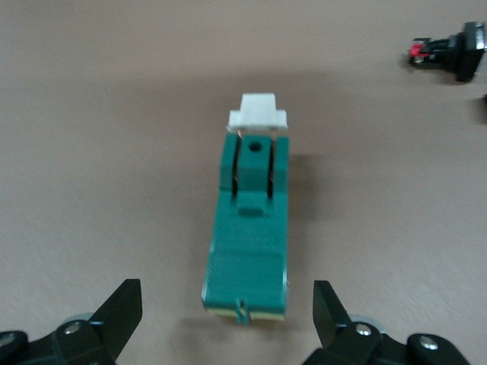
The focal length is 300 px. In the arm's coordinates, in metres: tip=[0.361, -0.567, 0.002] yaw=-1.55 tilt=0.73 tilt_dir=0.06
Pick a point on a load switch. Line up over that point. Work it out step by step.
Load switch: pixel (251, 228)
Where the gripper would land: (227, 297)
Error right in the image: about 0.015 m
Error up in the image: about 0.034 m
Image right, in the arm's axes = (cos(yaw), sin(yaw)) = (cos(-1.55), sin(-1.55)) = (0.021, -1.000)
Image up, in the arm's axes = (-sin(yaw), cos(yaw)) = (1.000, 0.021)
Move = error right * image right + error up * image up = 0.015 * (0.021, -1.000) + 0.034 * (1.000, 0.021) = (0.034, -0.014) m
Target = tip + move = (0.361, -0.567) + (0.034, -0.014) = (0.395, -0.581) m
Length of the move = sqrt(0.034^2 + (-0.014)^2) = 0.037 m
Already lined up (within 0.02 m)? 0.037 >= 0.02, so no
